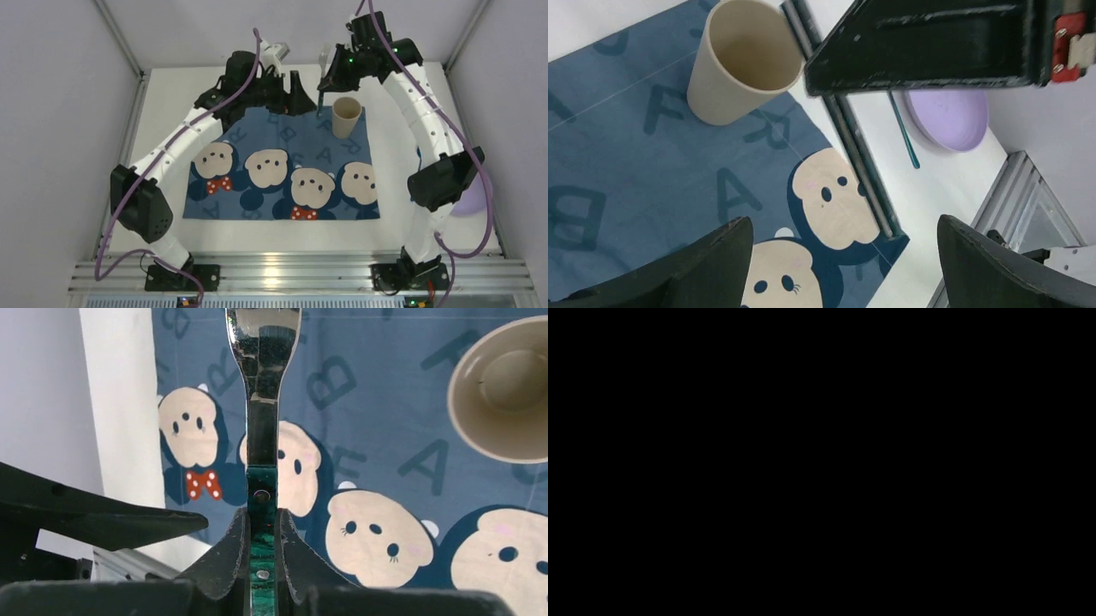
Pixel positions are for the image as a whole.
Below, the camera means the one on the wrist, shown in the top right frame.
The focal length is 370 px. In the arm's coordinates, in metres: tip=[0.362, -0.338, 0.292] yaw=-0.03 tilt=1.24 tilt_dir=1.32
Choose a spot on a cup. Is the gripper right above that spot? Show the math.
Cup: pixel (741, 59)
Going straight down, the gripper lands at: (697, 265)
Gap right in the picture ≈ 0.007 m
Gap up in the picture ≈ 0.205 m
Picture right, in the arm's axes = (cos(yaw), sin(yaw)) = (cos(-0.03), sin(-0.03)) = (1.000, -0.030)
Picture up, in the arm's axes = (-sin(yaw), cos(yaw)) = (0.030, 1.000)
Move = gap right * picture right + gap up * picture up = 0.007 * (1.000, -0.030) + 0.205 * (0.030, 1.000) = (0.013, 0.205) m
New position = tip + move = (0.362, -0.338) + (0.013, 0.205) = (0.375, -0.133) m
Length of the move = sqrt(0.013^2 + 0.205^2) = 0.205 m
Lined up (within 0.02 m)? 0.205 >= 0.02, so no
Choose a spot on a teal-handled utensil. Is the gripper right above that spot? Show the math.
Teal-handled utensil: pixel (905, 135)
Going straight down, the gripper lands at: (697, 265)
Gap right in the picture ≈ 0.283 m
Gap up in the picture ≈ 0.209 m
Picture right, in the arm's axes = (cos(yaw), sin(yaw)) = (cos(-0.03), sin(-0.03)) = (1.000, -0.030)
Picture up, in the arm's axes = (-sin(yaw), cos(yaw)) = (0.030, 1.000)
Move = gap right * picture right + gap up * picture up = 0.283 * (1.000, -0.030) + 0.209 * (0.030, 1.000) = (0.289, 0.201) m
New position = tip + move = (0.362, -0.338) + (0.289, 0.201) = (0.651, -0.137) m
Length of the move = sqrt(0.289^2 + 0.201^2) = 0.352 m
Lined up (within 0.02 m)? 0.352 >= 0.02, so no
